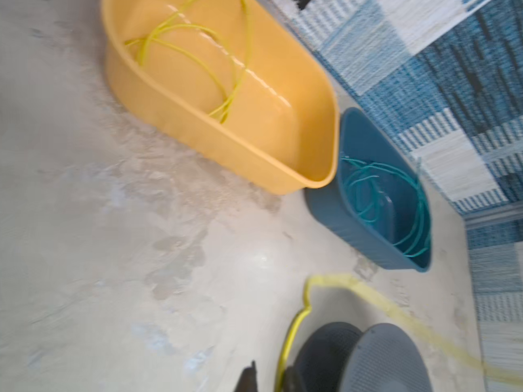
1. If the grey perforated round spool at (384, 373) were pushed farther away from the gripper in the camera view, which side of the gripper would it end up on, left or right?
Right.
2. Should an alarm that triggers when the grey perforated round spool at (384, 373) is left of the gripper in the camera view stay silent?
Yes.
